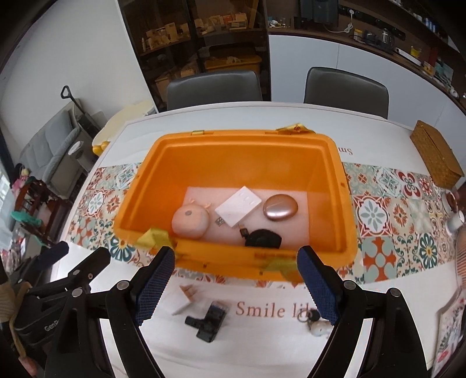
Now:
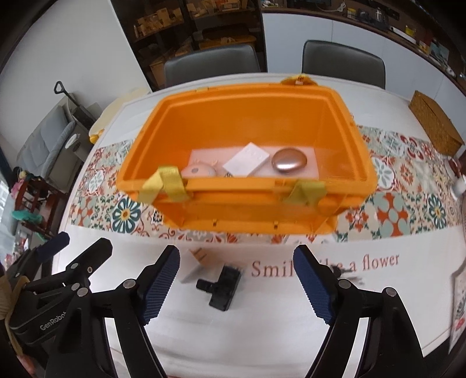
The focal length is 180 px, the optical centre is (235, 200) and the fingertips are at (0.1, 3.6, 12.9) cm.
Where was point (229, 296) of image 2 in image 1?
[214, 332]
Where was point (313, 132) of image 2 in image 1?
[307, 178]
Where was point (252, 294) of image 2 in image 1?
[236, 330]
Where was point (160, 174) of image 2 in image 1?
[153, 236]
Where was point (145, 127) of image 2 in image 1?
[142, 170]
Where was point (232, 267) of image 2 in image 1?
[218, 306]
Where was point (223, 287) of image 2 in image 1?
[209, 325]
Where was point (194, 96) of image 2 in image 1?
[190, 140]
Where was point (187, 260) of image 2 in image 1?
[178, 296]
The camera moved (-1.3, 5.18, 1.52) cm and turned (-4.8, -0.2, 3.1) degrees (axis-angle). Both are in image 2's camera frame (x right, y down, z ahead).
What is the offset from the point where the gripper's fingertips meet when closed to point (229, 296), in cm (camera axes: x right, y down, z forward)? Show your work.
Same point in image 1: (214, 332)
Lens distortion: too large to triangulate
Depth: about 22.6 cm
Right of the camera: about -0.9 cm
Down from the camera: about 13.5 cm
From the fingertips = (right, down, depth) - fingertips = (-0.9, 13.5, 22.6) - (0.1, 3.6, 12.9) = (-1.0, 9.9, 9.7) cm
Would closing now pinch that exact spot? no
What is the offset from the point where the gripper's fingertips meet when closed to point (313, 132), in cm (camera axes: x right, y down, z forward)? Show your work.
Same point in image 1: (307, 178)
Lens distortion: too large to triangulate
Depth: about 29.0 cm
Right of the camera: about 14.2 cm
Down from the camera: about -12.4 cm
From the fingertips = (right, down, depth) - fingertips = (14.2, -12.4, 29.0) - (0.1, 3.6, 12.9) = (14.1, -16.0, 16.1) cm
Would closing now pinch that exact spot? no
